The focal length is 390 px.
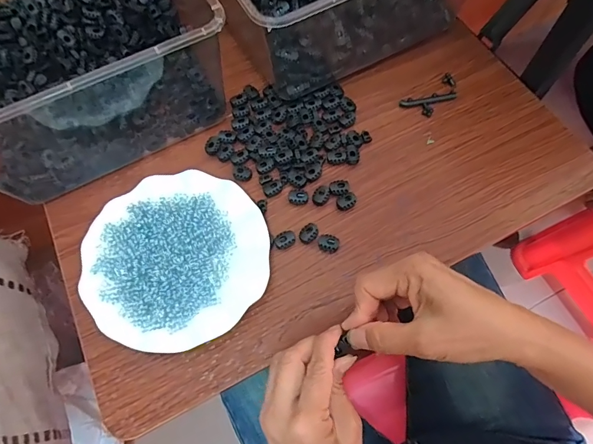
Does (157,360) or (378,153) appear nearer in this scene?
(157,360)

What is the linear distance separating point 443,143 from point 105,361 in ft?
1.404

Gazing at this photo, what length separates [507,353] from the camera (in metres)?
0.260

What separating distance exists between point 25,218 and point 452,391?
64.1 centimetres

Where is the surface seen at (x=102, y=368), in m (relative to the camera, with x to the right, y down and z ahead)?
(-0.184, 0.139, 0.368)

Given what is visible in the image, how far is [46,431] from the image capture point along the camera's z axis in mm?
450

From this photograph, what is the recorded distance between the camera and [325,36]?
44.9 cm

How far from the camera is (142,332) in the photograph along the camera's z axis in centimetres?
35.9

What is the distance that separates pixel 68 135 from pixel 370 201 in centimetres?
36.0

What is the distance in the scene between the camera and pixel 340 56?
456 millimetres

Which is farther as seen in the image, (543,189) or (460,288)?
(543,189)

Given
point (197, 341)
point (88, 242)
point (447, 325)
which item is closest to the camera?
point (447, 325)

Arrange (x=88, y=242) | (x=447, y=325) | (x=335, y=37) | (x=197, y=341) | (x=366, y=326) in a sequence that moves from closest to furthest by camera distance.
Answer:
(x=447, y=325), (x=366, y=326), (x=197, y=341), (x=88, y=242), (x=335, y=37)

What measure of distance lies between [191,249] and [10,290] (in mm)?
299

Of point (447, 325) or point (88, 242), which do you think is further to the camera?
point (88, 242)

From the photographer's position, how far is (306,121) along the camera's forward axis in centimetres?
46.5

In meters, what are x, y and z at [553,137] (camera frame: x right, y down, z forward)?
(0.294, -0.097, 0.444)

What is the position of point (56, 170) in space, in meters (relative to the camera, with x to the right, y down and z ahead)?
(-0.264, -0.057, 0.426)

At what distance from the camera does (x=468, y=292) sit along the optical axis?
269 millimetres

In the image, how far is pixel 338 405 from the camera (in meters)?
0.289

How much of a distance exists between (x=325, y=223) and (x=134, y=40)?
32.7cm

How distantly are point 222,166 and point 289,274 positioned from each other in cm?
14.7

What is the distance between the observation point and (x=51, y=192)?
1.411 feet
